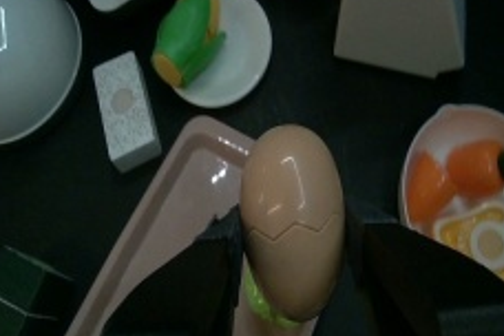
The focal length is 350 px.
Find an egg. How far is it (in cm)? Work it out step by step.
Location: (290, 204)
Edges: (244, 228), (343, 217)
Size in pixels = sqrt((343 - 244)^2 + (228 - 217)^2) = 100 px
Physical size: about 3.5 cm
Distance = focal length * physical size / size in pixels = 350 * 3.5 / 100 = 12.2 cm
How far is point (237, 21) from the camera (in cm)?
31.4
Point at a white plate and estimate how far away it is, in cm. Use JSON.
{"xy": [242, 63], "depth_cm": 30.5}
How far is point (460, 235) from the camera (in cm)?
24.5
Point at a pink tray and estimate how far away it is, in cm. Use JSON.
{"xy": [197, 182], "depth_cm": 28.3}
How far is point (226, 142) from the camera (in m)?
0.283
